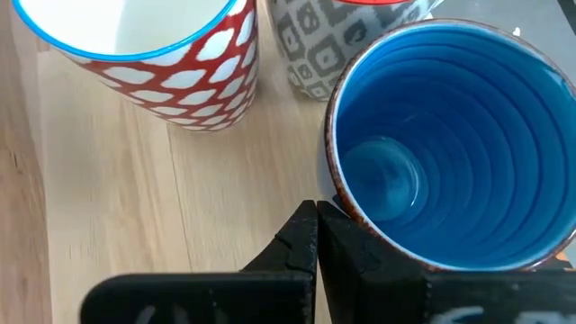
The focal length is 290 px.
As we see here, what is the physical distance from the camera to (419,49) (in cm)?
11.4

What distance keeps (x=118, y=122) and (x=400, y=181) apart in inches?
9.01

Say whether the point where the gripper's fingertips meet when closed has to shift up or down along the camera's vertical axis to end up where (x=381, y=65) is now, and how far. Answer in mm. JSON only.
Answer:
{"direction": "up", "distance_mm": 58}

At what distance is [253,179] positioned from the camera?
192 millimetres

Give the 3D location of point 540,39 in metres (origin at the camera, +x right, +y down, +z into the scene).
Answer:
(0.234, -0.118, 0.274)

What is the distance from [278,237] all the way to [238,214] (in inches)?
4.63

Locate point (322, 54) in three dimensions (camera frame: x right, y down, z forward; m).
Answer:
(0.014, -0.051, 0.138)

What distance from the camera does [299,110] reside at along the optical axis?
8.00 inches

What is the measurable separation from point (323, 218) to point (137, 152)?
0.675 feet

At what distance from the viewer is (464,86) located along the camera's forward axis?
0.416 ft

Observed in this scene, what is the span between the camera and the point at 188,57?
102 millimetres

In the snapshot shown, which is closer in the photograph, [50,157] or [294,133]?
[294,133]

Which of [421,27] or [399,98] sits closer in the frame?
[421,27]

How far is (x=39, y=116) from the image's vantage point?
0.802 ft

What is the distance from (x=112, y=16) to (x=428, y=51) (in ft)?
0.51

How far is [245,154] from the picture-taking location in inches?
7.71

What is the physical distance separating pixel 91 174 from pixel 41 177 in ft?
0.13

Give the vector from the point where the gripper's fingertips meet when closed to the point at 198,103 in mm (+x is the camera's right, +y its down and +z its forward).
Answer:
(-55, -47, 27)

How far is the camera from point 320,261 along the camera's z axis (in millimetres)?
95

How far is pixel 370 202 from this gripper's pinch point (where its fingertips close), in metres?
0.08

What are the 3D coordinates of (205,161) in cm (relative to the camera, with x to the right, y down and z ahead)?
(-5.8, -0.1, 19.4)

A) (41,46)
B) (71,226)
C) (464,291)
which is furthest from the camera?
(41,46)

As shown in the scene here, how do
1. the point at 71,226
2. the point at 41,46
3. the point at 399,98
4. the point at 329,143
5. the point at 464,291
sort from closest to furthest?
the point at 464,291 → the point at 329,143 → the point at 399,98 → the point at 71,226 → the point at 41,46

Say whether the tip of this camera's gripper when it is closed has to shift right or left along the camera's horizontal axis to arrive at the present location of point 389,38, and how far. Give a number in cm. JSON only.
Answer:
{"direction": "right", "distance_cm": 2.3}

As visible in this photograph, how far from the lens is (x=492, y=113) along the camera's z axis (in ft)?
0.41

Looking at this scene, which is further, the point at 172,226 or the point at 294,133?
the point at 172,226

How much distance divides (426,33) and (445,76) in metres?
0.03
